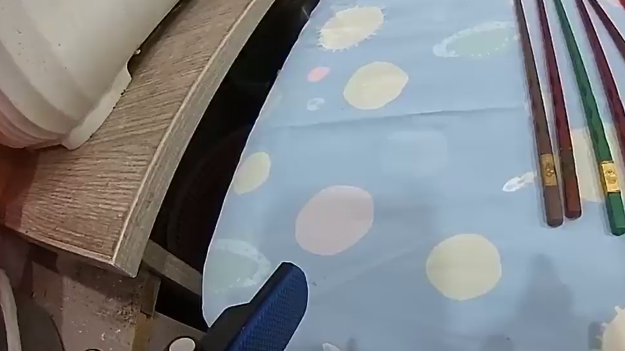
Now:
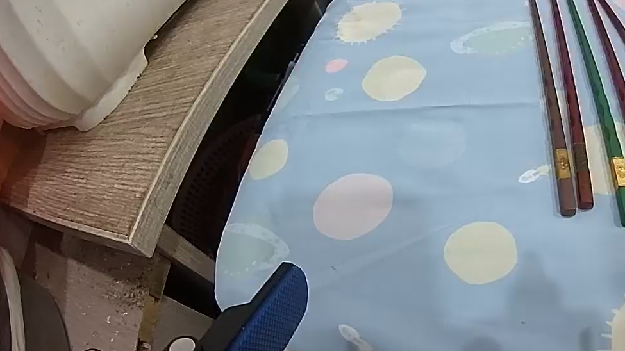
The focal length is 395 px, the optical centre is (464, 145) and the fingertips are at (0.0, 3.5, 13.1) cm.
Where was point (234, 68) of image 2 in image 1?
[214, 81]
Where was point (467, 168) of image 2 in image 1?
[451, 176]
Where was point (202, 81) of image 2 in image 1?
[181, 96]
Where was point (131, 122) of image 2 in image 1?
[115, 139]
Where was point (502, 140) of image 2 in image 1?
[485, 146]
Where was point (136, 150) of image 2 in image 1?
[119, 168]
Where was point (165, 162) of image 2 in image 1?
[145, 181]
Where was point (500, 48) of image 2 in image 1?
[483, 51]
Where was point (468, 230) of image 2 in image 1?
[451, 244]
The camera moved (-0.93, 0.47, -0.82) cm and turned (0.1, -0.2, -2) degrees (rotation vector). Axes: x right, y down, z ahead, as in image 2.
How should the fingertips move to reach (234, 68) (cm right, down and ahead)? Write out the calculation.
Match in image 1: (214, 81)
Lens distortion: too large to triangulate
Depth ~ 24.0 cm
Right of the camera ~ -16.2 cm
Down from the camera ~ -5.4 cm
Offset = (right, down, depth) - fingertips = (-16.2, -5.4, 24.0) - (0.0, 3.5, 13.1) = (-16.2, -8.9, 10.9) cm
Between the fingers? no
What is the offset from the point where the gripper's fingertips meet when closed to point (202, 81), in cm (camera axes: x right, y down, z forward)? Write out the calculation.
Match in image 1: (181, 96)
Lens distortion: too large to triangulate
Depth ~ 21.7 cm
Right of the camera ~ -17.3 cm
Down from the camera ~ -4.2 cm
Offset = (right, down, depth) - fingertips = (-17.3, -4.2, 21.7) - (0.0, 3.5, 13.1) = (-17.3, -7.7, 8.6) cm
Between the fingers? no
